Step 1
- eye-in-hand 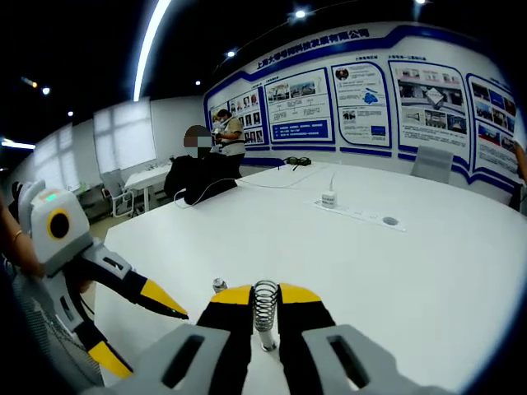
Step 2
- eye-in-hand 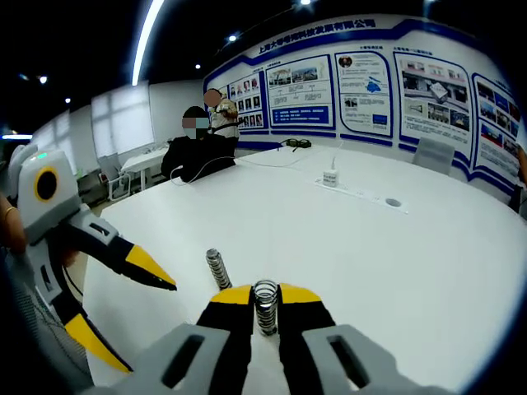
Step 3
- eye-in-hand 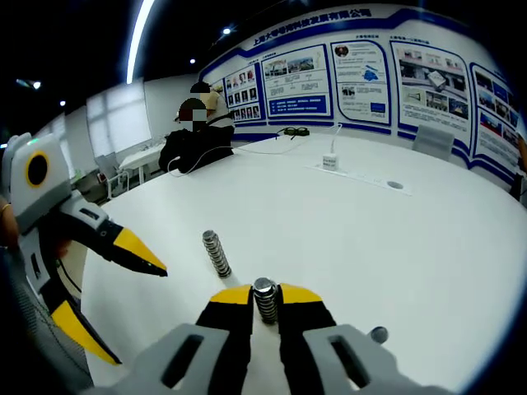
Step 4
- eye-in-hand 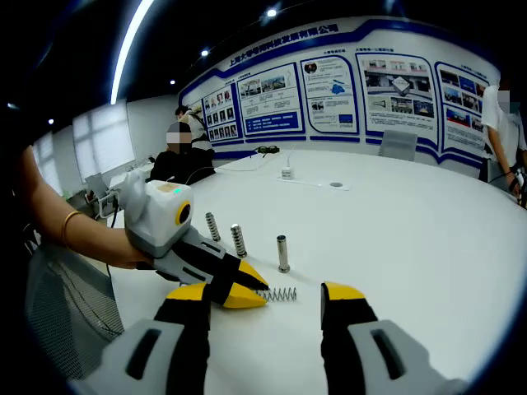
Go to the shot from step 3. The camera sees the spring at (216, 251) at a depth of 0.156 meters.
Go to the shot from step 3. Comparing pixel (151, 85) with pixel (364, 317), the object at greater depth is pixel (151, 85).
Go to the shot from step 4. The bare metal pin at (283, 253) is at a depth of 0.216 meters.
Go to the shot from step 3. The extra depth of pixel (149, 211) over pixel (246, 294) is 0.247 meters.
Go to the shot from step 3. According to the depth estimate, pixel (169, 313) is 0.129 meters from the camera.
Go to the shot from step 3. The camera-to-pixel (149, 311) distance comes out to 0.127 meters.
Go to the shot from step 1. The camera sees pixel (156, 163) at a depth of 3.610 meters.
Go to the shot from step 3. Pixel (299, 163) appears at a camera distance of 0.479 meters.
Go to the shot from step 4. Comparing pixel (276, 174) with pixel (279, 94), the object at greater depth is pixel (279, 94).
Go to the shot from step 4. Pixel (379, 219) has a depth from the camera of 0.306 meters.
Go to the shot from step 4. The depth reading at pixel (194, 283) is 0.150 meters.
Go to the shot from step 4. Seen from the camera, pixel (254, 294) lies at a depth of 0.174 meters.
